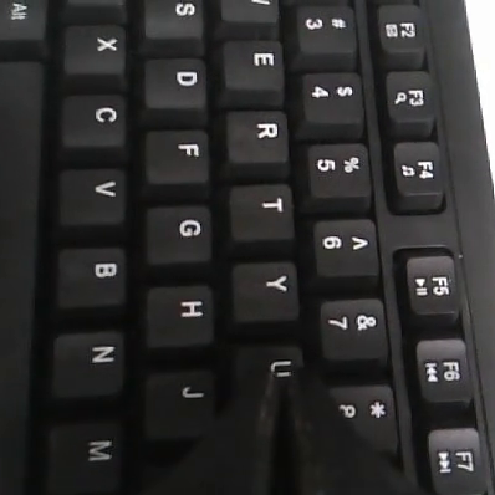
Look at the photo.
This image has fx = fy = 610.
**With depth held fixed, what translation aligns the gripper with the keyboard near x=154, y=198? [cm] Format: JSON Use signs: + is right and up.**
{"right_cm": -2.9, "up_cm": 4.0}

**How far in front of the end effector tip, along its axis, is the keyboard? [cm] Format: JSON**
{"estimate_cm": 3.8}

